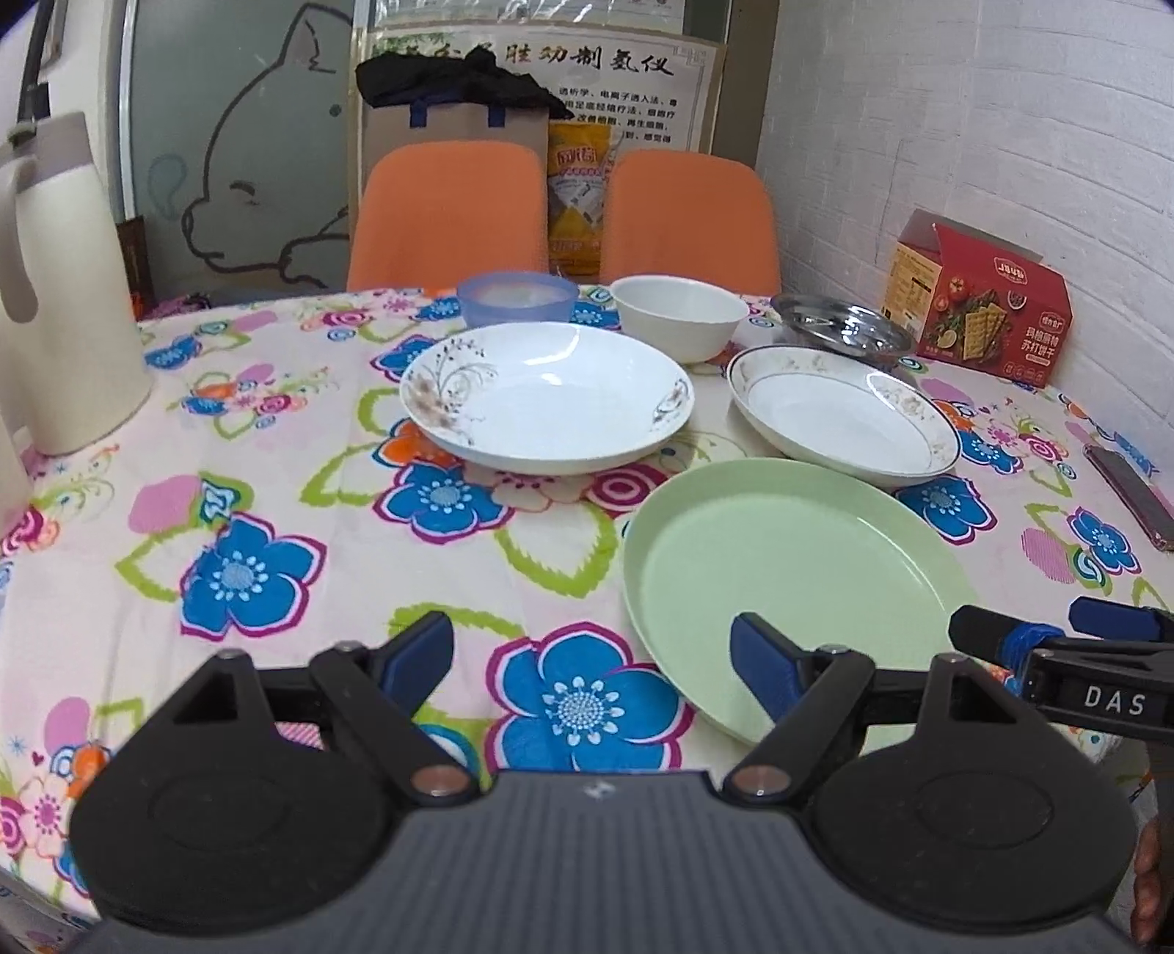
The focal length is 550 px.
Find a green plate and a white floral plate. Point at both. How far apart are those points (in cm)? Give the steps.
Green plate: pixel (808, 548), depth ~ 26.9 cm
White floral plate: pixel (552, 398), depth ~ 36.2 cm
Offset in the image plane ~ 16.8 cm
Depth offset = 36.2 - 26.9 = 9.3 cm
Total distance = sqrt(offset in the image plane**2 + depth offset**2) = sqrt(16.8**2 + 9.3**2) = 19.2 cm
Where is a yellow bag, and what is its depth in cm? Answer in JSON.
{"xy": [580, 157], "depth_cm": 115.7}
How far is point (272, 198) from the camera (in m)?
1.146
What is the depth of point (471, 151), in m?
0.815
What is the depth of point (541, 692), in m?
0.193
